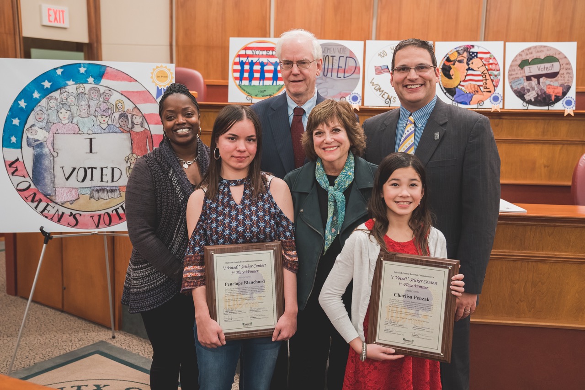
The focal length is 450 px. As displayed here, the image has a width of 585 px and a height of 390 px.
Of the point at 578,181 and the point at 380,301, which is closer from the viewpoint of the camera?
the point at 380,301

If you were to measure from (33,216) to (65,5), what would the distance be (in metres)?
3.72

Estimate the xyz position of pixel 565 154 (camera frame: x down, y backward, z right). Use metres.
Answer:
(-0.37, -4.16, 2.50)

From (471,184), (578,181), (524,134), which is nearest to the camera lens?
(471,184)

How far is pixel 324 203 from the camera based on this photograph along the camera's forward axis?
1.64 m

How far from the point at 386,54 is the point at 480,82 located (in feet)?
3.23

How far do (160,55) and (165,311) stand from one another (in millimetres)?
4641

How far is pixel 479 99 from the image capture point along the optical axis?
4477 mm

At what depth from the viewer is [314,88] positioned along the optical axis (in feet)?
7.00

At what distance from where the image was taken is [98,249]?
10.6 feet

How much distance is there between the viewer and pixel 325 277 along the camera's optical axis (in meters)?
1.62

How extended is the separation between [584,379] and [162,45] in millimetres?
5470

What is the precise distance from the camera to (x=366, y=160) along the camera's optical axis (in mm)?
1883

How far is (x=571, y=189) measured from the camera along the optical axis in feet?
10.1

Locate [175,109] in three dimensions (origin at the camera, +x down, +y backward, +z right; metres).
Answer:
(-0.33, -1.78, -0.46)

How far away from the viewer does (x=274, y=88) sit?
180 inches

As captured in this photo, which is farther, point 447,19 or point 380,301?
point 447,19

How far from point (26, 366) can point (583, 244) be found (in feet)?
10.3

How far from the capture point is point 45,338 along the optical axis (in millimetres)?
3107

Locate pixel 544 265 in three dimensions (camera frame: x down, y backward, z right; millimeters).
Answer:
(336, -2172, 1203)

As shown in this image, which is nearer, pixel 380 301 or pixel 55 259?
pixel 380 301

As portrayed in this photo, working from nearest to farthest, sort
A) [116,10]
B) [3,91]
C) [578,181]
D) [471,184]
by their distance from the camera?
[471,184], [3,91], [578,181], [116,10]

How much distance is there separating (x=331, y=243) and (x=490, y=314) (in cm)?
112
